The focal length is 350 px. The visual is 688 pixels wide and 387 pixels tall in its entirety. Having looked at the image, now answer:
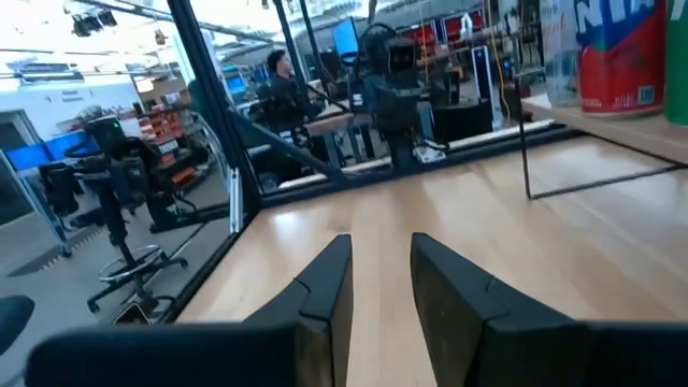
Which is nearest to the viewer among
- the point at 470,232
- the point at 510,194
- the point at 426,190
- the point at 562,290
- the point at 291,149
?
the point at 562,290

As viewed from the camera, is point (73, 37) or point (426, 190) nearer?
point (426, 190)

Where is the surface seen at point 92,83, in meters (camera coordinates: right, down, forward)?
(-3.249, -1.451, 4.464)

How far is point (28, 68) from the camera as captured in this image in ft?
13.386

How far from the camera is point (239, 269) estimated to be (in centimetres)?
56.2

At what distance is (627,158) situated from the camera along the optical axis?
21.74 inches

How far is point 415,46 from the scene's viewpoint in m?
0.567

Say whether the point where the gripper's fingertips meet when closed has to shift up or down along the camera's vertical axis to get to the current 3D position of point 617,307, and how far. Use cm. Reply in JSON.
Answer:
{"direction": "down", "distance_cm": 7.8}

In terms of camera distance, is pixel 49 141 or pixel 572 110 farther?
pixel 49 141

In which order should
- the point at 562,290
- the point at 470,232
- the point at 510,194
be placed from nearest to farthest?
the point at 562,290
the point at 470,232
the point at 510,194

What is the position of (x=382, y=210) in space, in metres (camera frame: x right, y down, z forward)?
(0.069, 0.027, 0.625)

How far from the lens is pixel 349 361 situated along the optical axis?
32.0cm

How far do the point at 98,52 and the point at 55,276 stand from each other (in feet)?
9.510

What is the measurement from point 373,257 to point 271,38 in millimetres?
4533

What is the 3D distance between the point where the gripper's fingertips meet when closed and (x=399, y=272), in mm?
337

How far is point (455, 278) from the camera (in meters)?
0.074

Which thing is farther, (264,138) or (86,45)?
(86,45)

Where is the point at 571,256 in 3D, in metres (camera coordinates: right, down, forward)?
(0.247, 0.066, 0.373)

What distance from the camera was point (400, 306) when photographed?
0.372 metres

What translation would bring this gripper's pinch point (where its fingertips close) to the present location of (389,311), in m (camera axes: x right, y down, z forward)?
(0.039, 0.105, 0.261)

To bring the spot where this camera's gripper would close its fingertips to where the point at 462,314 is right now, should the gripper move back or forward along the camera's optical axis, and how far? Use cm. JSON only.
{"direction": "back", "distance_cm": 4.2}

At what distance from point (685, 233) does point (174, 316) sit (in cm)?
61.0

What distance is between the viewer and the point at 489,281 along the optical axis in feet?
0.240

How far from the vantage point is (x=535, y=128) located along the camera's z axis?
765 millimetres

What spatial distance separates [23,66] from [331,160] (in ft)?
14.099

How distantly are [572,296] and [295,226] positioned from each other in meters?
0.463

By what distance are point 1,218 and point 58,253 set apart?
26.90 inches
